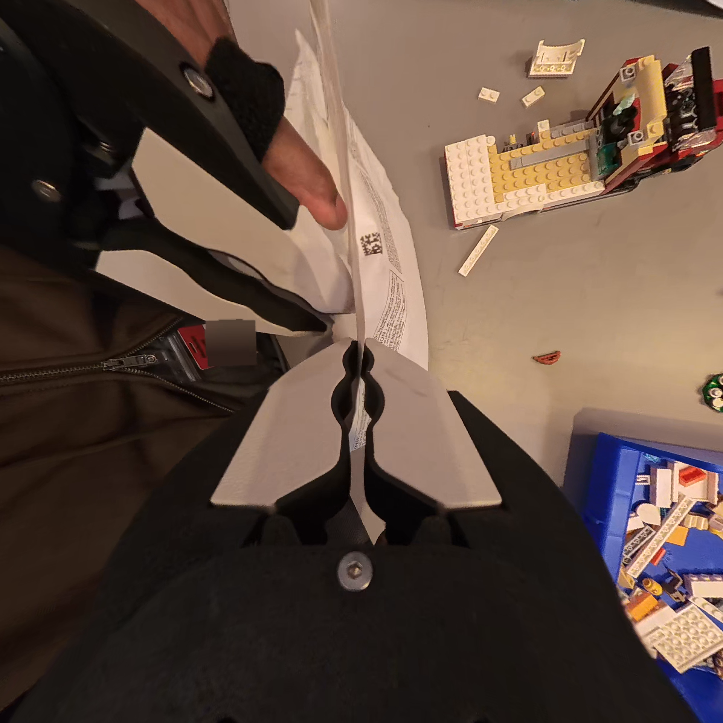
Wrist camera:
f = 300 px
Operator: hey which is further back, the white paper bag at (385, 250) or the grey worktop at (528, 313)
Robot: the grey worktop
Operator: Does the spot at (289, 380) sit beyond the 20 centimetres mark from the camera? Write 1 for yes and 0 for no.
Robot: 0
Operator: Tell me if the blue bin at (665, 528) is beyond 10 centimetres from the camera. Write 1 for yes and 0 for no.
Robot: 1
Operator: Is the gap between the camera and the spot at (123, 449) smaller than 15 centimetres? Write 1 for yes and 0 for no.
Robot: 0
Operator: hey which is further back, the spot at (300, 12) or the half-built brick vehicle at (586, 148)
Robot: the spot at (300, 12)
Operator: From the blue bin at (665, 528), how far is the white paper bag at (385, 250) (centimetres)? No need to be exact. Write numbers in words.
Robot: thirty-two centimetres
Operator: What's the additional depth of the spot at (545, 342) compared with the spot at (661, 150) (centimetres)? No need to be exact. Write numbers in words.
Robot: seven centimetres
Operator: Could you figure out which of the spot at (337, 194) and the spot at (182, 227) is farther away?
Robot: the spot at (337, 194)
